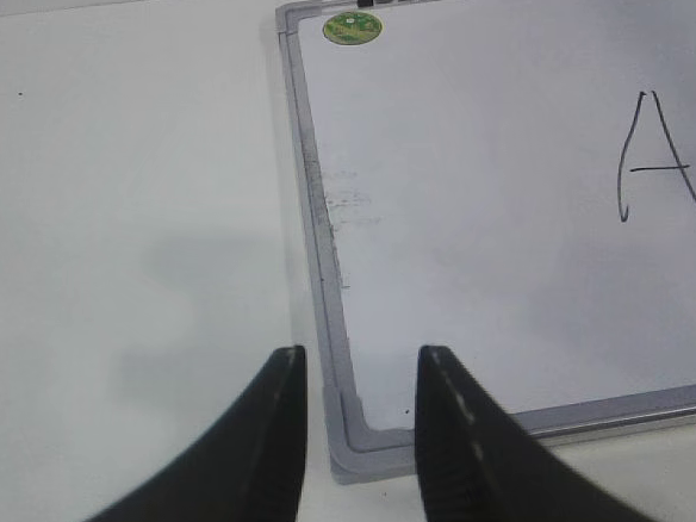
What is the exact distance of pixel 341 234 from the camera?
1.304 feet

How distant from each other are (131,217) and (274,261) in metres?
0.12

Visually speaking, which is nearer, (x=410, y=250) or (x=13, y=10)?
(x=410, y=250)

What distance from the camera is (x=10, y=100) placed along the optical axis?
1.707ft

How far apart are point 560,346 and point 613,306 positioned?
1.73 inches

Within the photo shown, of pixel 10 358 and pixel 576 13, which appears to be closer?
pixel 10 358

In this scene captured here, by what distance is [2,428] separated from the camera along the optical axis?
1.108ft

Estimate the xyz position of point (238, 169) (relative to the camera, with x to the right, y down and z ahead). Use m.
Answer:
(-0.084, -0.071, 0.451)

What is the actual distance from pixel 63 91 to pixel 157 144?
0.13 metres

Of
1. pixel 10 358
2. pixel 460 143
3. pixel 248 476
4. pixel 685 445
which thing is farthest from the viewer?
pixel 460 143

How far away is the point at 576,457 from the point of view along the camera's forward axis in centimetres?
31.3

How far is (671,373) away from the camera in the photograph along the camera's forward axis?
32.8cm

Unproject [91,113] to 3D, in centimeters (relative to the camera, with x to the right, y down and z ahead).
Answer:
(-22.0, -12.6, 50.2)

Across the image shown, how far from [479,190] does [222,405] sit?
22.4 cm

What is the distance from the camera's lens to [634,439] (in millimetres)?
316

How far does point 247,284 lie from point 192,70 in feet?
0.82

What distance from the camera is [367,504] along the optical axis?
0.989 ft

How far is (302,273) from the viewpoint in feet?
1.28

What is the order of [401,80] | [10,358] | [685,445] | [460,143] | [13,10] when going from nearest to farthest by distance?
[685,445]
[10,358]
[460,143]
[401,80]
[13,10]

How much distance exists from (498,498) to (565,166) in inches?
15.39

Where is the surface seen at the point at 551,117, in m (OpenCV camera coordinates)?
(0.158, -0.112, 0.453)

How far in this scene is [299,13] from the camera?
1.831ft

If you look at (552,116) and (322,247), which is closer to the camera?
(322,247)
